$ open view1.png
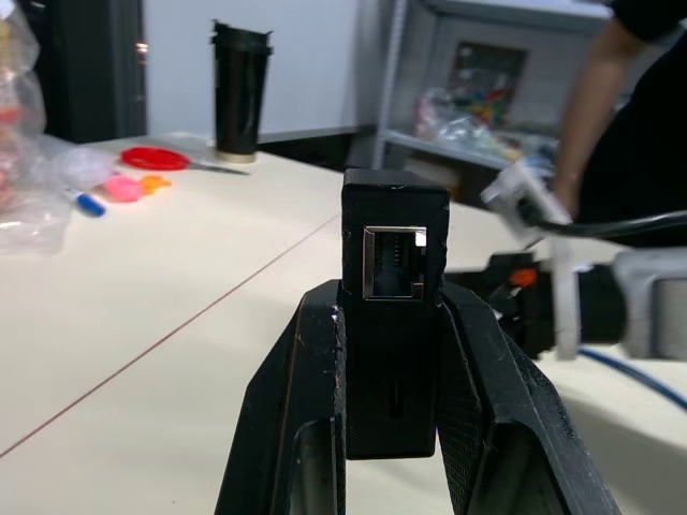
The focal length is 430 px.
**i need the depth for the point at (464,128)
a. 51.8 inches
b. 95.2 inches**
a

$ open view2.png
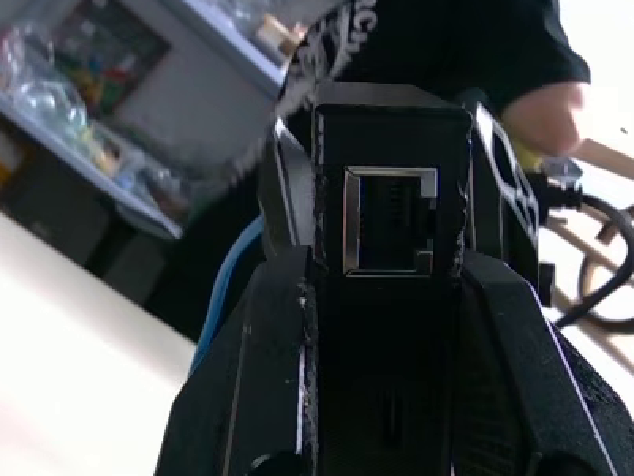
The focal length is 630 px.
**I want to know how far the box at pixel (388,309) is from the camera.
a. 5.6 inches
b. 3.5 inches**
b

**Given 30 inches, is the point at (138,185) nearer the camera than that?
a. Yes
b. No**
b

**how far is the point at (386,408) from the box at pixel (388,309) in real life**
0.6 inches

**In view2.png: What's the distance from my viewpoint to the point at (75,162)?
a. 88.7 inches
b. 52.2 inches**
b

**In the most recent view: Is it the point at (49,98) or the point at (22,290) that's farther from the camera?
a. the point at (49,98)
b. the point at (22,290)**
a

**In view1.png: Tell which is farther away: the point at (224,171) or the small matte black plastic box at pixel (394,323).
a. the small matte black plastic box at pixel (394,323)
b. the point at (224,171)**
b

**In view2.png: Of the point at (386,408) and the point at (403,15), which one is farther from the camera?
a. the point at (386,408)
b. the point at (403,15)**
b

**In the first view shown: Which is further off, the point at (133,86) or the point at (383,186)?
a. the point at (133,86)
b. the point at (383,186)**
a

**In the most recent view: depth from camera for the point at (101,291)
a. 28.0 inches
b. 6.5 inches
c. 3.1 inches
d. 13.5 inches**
a

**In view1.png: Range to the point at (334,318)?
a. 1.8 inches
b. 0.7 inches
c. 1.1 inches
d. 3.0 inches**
d

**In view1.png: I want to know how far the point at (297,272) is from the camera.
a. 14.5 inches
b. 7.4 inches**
a

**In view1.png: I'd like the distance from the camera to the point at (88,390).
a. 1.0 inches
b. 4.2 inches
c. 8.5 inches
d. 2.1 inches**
c

